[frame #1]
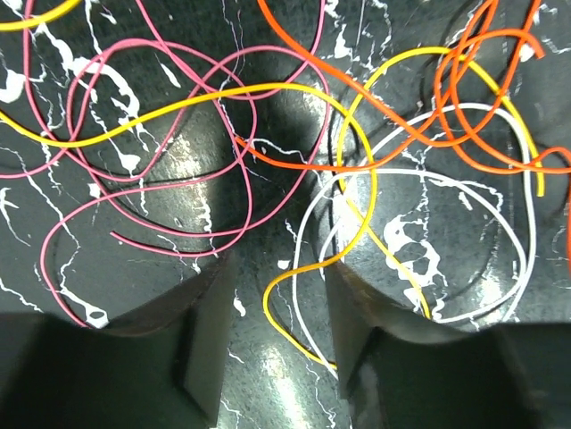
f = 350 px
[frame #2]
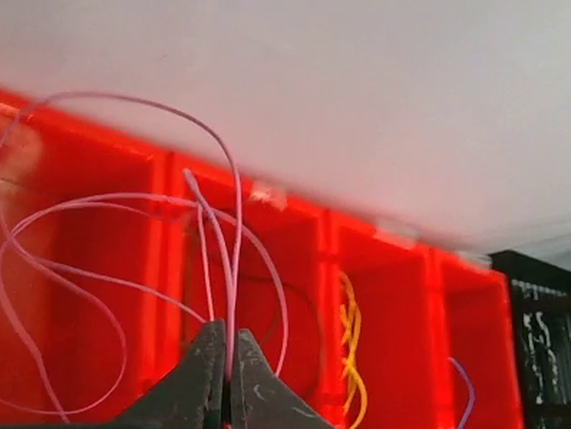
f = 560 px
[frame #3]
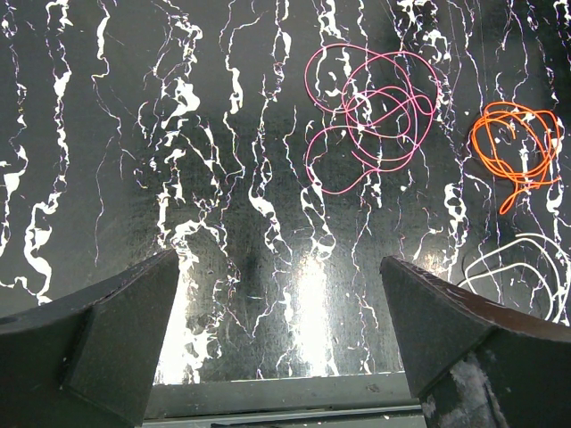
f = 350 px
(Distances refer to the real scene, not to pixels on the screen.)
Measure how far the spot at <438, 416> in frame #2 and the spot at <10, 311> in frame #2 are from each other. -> 296mm.
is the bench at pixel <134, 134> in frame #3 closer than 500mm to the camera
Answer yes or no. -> Yes.
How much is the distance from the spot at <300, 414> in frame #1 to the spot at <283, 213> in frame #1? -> 130mm.
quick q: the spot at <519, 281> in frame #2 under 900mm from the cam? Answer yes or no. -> Yes.
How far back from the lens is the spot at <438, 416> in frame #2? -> 399mm.
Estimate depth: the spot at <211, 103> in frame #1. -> 139mm.
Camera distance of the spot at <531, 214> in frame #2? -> 456mm.
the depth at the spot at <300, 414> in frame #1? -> 208mm.
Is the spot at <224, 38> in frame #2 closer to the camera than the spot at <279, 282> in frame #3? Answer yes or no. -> Yes.
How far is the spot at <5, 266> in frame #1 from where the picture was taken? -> 160mm.
